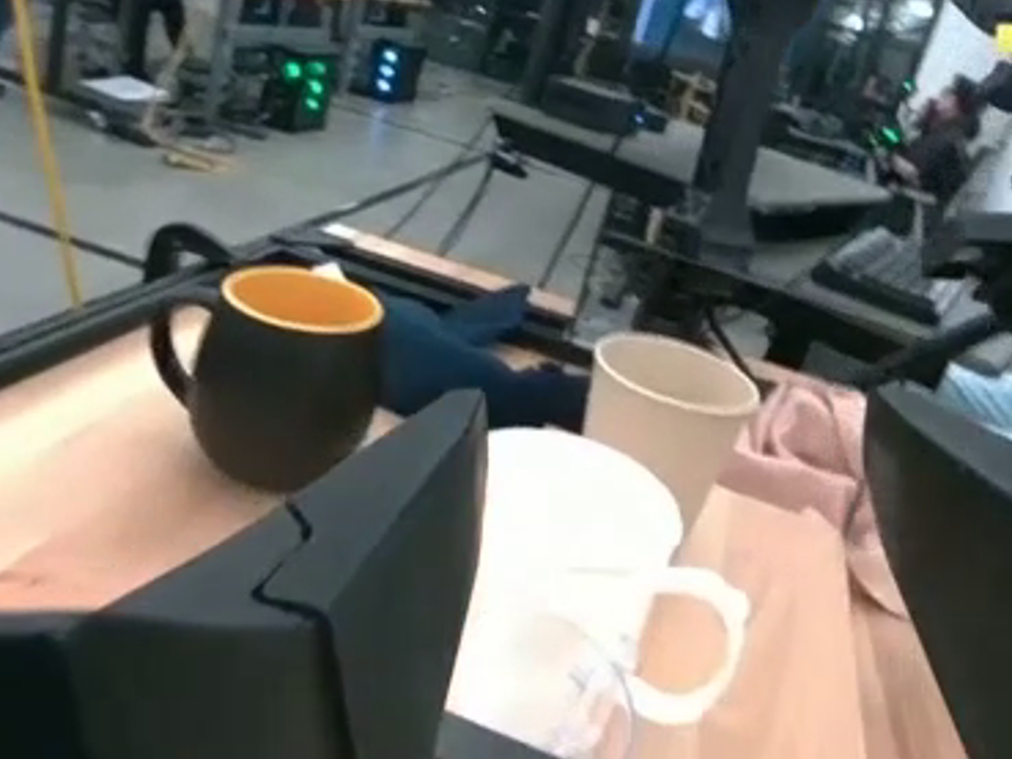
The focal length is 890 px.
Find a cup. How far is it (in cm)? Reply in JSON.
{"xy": [278, 393], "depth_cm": 47.2}
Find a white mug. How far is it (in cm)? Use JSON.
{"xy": [582, 527], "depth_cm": 32.4}
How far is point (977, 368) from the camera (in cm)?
100.4
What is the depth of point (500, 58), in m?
5.62
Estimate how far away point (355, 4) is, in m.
5.27
